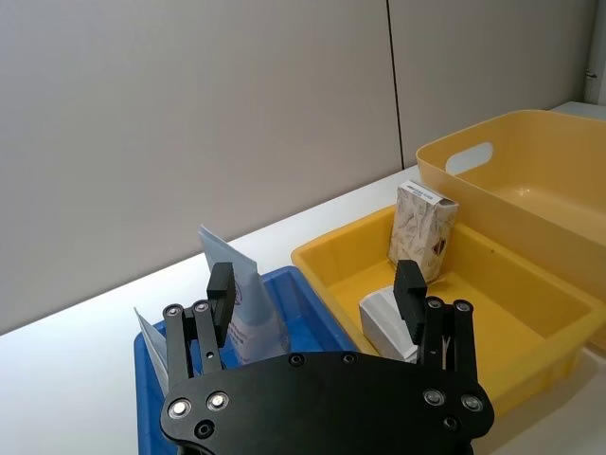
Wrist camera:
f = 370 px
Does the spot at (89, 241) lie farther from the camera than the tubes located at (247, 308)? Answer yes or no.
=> Yes
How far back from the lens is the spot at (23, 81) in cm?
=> 41.1 cm
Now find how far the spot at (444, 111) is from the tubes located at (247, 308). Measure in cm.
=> 61.7 cm
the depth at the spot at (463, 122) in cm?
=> 74.1 cm
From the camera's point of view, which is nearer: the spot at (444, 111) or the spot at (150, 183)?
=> The spot at (150, 183)
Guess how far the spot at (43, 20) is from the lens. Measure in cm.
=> 40.0 cm
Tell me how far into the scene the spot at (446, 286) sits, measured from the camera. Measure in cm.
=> 43.3 cm
